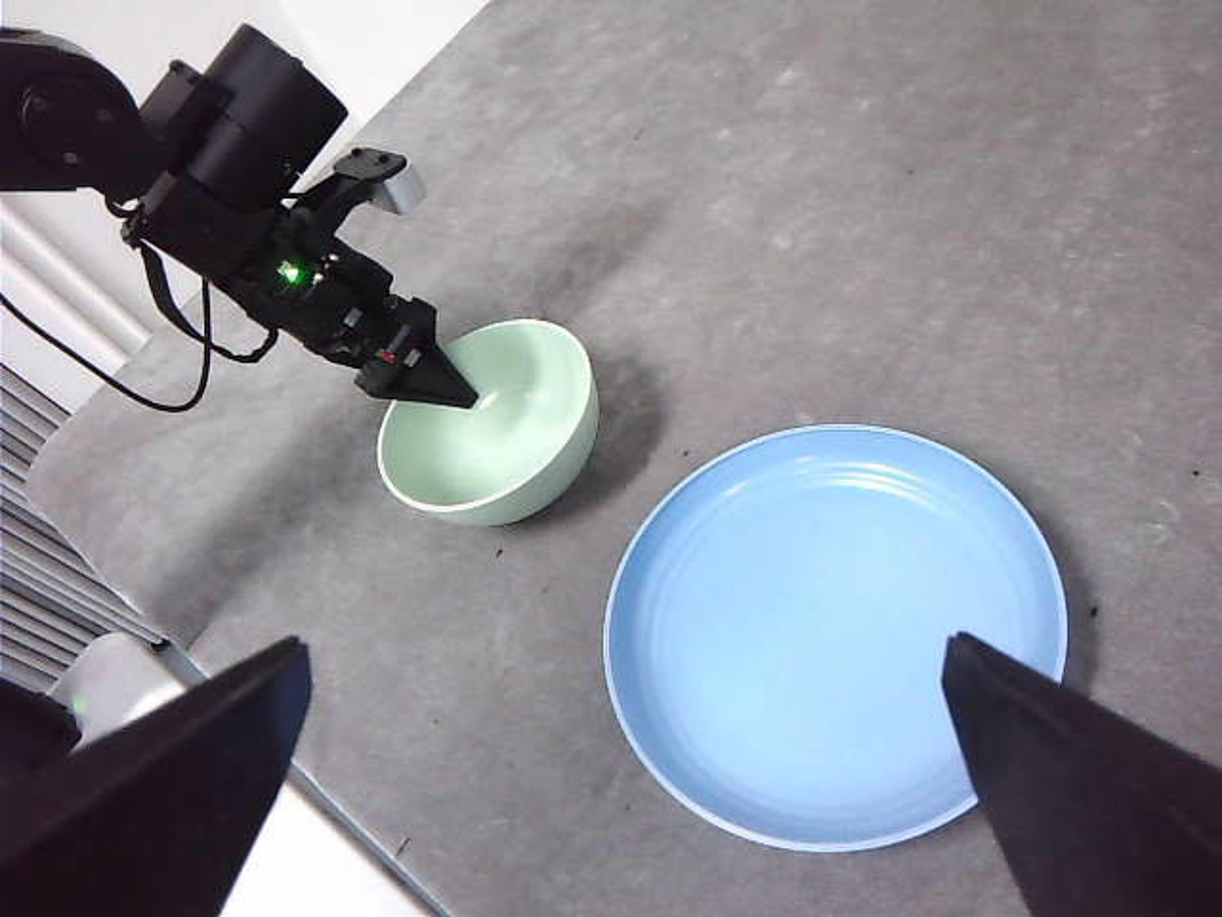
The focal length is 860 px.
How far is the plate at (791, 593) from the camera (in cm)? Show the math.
True span ≈ 19.5 cm
Opposite edges: (704, 816), (953, 451)
Span in pixels = sqrt((953 - 704)^2 + (816 - 451)^2) = 442 px
Distance = focal length * true span / span in pixels = 860 * 19.5 / 442 = 37.9 cm
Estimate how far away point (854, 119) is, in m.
0.59
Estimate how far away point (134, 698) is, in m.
0.53
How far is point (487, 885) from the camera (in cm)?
38.6
